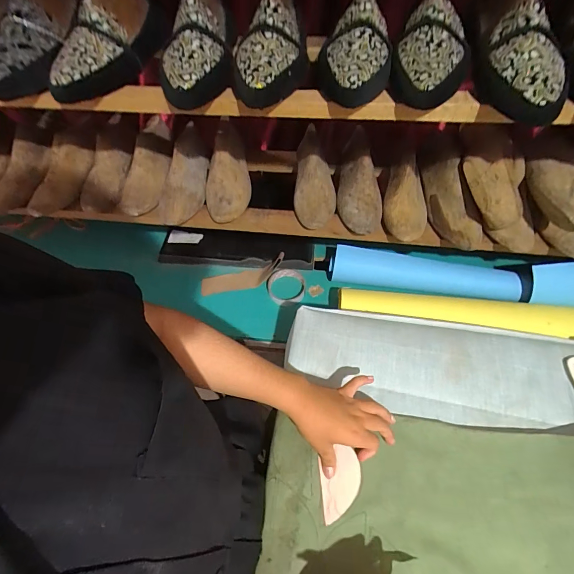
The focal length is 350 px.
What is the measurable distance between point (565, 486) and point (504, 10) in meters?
0.551

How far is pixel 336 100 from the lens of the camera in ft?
1.285

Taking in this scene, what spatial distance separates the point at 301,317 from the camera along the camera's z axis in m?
0.573

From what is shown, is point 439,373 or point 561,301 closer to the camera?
point 439,373

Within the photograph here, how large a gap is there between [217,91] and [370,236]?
13.10 inches

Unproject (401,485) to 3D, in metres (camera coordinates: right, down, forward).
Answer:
(0.145, 0.252, 0.446)

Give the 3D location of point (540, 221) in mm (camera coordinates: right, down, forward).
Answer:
(416, -107, 576)

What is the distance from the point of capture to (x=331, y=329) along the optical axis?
21.96 inches

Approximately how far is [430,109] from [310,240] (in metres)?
0.485

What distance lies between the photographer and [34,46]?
42.1 cm

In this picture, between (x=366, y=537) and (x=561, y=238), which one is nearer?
(x=366, y=537)

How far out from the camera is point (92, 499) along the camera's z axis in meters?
0.173

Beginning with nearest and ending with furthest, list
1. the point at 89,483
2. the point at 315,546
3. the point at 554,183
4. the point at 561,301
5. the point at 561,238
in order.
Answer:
1. the point at 89,483
2. the point at 315,546
3. the point at 554,183
4. the point at 561,238
5. the point at 561,301

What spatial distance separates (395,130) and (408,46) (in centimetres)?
26.8

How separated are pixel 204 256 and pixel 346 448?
0.554 m

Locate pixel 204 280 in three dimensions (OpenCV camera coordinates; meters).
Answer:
(-0.190, -0.014, 0.807)

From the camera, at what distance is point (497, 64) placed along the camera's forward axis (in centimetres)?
35.7

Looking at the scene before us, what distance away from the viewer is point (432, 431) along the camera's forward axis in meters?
0.483

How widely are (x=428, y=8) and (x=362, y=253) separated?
1.489ft

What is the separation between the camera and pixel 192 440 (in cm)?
24.1

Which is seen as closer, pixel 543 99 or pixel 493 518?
pixel 543 99

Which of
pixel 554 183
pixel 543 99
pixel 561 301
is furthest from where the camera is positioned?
pixel 561 301

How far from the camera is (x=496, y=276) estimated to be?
2.375 feet
